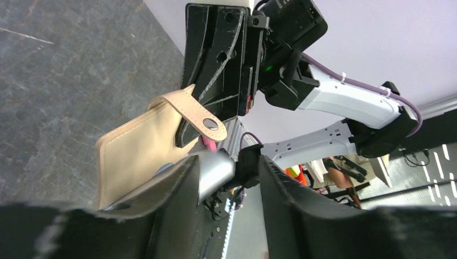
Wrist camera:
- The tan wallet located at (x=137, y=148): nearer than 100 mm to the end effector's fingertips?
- yep
